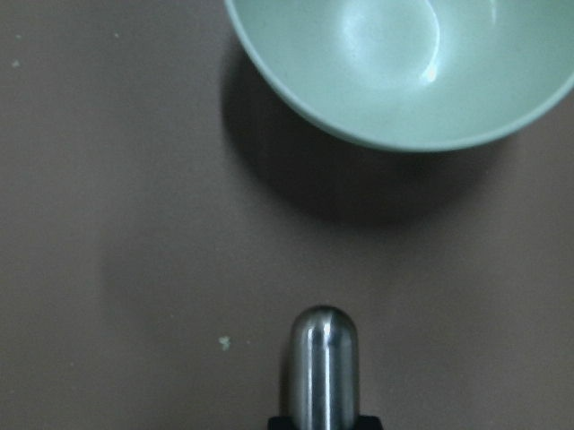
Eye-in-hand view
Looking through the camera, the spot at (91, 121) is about 19 centimeters away.
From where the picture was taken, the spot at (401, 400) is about 18 centimeters away.
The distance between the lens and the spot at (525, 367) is 18 centimeters.
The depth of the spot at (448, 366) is 18 centimeters.
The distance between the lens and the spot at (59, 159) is 18 centimeters.
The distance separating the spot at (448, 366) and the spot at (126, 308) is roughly 14 centimeters.
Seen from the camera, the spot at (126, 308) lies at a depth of 18 centimeters.
